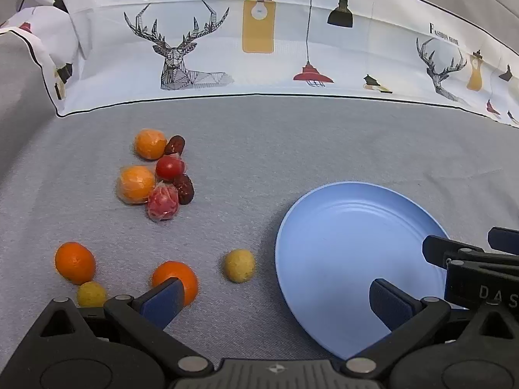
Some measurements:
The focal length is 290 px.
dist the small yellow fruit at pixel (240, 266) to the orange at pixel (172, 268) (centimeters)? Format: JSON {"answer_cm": 5.7}
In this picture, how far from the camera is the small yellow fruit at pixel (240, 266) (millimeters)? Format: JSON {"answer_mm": 233}
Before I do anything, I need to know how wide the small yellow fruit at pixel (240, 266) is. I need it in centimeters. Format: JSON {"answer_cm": 2.8}
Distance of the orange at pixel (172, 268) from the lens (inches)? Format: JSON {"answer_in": 8.2}
